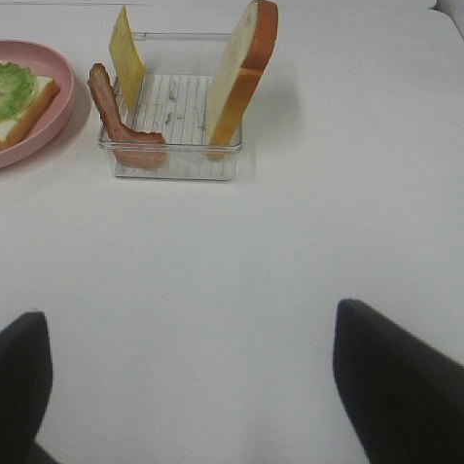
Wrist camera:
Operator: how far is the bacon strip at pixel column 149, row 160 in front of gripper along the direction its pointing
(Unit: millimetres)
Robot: 342 mm.
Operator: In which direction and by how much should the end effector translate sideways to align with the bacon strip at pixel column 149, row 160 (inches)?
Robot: 1.1 in to the left.
